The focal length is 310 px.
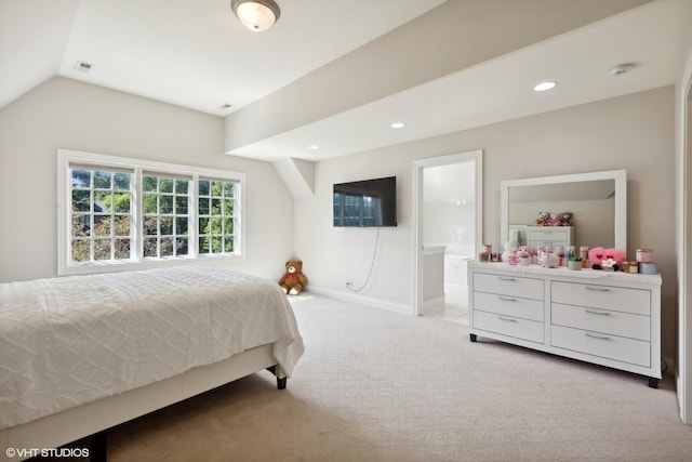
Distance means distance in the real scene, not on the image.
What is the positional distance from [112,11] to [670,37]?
370 cm

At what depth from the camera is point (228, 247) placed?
4.89 metres

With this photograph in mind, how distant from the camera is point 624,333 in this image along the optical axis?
92.3 inches

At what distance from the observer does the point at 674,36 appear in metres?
1.81

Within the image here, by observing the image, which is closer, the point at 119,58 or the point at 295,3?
the point at 295,3

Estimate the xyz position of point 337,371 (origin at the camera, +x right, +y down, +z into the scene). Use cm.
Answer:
(-6, 112, 250)

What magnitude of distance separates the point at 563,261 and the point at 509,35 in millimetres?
2004

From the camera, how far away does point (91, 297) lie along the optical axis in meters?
1.73

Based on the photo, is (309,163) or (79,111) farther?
(309,163)

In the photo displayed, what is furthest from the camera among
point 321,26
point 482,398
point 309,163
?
point 309,163

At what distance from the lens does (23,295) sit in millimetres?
1725

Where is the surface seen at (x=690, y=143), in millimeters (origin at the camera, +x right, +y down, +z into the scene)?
(2022, -514, 1835)

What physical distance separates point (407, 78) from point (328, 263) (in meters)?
3.32

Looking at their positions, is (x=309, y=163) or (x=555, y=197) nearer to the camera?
(x=555, y=197)

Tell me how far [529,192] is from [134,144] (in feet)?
15.0

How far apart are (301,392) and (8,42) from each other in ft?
10.0

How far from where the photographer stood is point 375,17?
2377 millimetres

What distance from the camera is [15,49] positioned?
221cm

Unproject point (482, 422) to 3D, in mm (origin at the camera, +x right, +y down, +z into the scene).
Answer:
(808, 1130, 1846)

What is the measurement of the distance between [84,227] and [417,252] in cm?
401

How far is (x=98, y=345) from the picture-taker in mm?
1492

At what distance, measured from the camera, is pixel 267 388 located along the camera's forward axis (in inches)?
87.7

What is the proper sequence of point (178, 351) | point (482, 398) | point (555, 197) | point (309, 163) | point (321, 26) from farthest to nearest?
point (309, 163)
point (555, 197)
point (321, 26)
point (482, 398)
point (178, 351)
